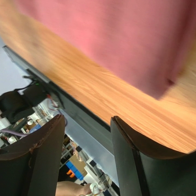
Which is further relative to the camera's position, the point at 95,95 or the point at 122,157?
the point at 95,95

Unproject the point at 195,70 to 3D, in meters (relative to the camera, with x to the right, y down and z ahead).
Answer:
(0.064, -0.018, 0.119)

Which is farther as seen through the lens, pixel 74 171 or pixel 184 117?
pixel 74 171

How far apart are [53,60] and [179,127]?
0.245m

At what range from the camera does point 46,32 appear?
0.265 metres

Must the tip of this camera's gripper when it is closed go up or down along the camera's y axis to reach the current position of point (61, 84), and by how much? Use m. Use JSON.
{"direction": "up", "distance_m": 0.048}

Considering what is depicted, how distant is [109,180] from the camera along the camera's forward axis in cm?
104.8

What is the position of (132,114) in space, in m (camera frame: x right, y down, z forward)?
(0.044, 0.022, 0.232)

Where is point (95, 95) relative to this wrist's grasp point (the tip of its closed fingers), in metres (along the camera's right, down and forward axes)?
(0.005, -0.021, 0.137)

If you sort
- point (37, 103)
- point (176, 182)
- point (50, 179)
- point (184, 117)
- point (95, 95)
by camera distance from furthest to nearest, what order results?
point (37, 103) > point (95, 95) > point (184, 117) > point (50, 179) > point (176, 182)

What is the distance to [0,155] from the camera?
62mm

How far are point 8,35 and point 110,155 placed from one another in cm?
44.8

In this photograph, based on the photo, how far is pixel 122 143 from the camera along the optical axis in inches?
3.88

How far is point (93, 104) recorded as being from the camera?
32.3 centimetres

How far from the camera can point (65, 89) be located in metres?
0.404

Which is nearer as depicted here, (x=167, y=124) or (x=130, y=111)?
(x=167, y=124)

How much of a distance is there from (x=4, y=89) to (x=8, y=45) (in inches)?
10.80

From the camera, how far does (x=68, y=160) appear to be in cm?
395.6

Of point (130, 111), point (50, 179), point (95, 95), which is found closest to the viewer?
point (50, 179)

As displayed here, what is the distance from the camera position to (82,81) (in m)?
0.287

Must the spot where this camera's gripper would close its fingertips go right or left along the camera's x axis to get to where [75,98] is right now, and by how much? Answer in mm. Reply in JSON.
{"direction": "left", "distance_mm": 42}

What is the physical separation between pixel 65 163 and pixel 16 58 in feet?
12.229

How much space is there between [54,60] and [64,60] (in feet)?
0.158

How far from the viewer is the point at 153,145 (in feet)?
0.274

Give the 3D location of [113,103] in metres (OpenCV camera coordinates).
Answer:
(0.021, 0.007, 0.253)

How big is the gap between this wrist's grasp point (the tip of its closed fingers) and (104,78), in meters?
0.088
